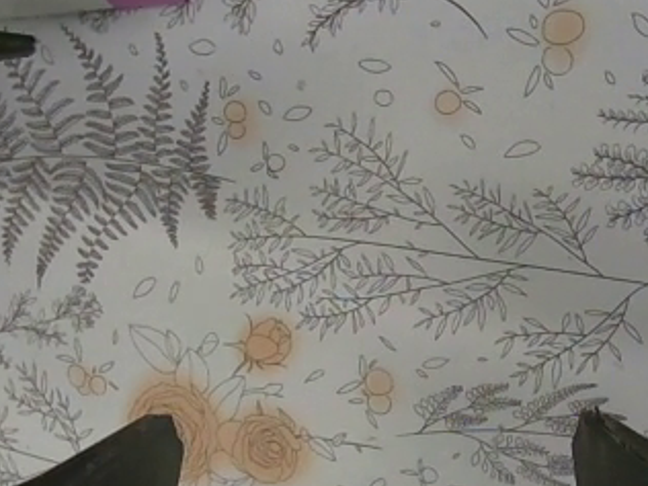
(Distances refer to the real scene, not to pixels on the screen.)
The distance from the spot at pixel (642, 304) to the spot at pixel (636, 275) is 0.9 cm.
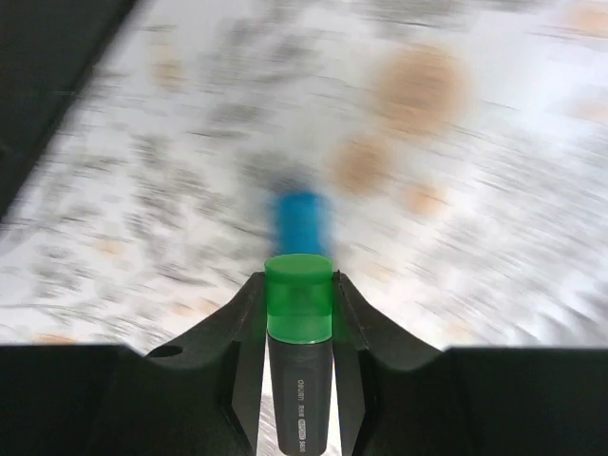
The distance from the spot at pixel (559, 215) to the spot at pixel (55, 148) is 26.9 cm.
